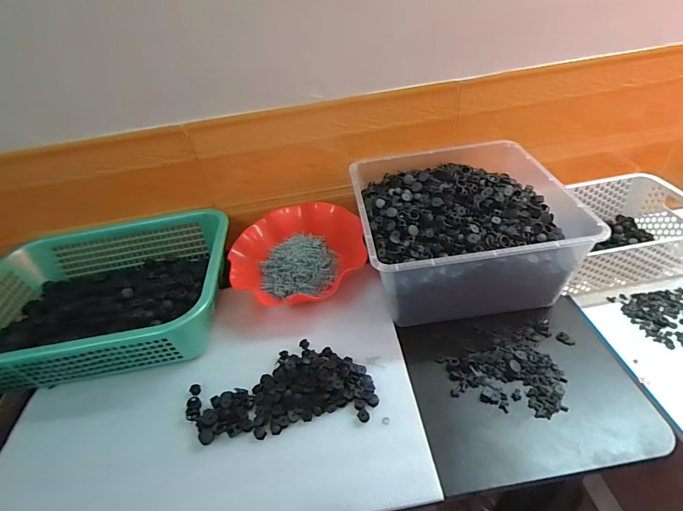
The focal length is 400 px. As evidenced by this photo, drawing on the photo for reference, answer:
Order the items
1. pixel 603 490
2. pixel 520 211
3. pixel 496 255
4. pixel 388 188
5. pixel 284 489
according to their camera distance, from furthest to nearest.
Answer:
pixel 603 490
pixel 388 188
pixel 520 211
pixel 496 255
pixel 284 489

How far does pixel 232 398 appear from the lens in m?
0.51

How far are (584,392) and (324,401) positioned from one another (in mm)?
317

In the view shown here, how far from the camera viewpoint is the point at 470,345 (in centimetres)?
54.0

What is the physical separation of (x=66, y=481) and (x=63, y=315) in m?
0.25

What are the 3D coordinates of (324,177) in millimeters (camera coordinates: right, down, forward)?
(-32, -150, 760)

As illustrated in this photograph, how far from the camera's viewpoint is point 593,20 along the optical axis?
66.2 centimetres

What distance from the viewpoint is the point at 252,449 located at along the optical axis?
18.57 inches

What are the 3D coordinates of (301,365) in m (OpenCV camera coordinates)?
(-0.054, 0.147, 0.530)

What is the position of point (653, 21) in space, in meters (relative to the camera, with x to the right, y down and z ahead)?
(0.519, -0.389, 0.658)

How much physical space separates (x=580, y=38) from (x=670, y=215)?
1.323ft

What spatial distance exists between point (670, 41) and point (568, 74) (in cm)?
18.1

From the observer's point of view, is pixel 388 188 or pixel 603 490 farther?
pixel 603 490

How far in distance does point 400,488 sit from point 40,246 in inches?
29.74

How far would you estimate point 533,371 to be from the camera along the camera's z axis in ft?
1.65

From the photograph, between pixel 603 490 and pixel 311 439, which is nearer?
pixel 311 439

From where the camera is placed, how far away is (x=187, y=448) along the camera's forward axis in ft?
1.59

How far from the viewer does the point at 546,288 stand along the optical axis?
553 millimetres

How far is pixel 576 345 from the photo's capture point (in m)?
0.53

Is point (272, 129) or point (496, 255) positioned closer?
point (496, 255)

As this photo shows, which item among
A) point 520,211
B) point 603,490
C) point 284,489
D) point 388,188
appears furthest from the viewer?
point 603,490

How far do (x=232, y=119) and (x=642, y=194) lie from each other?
2.734ft

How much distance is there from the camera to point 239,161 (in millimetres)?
706
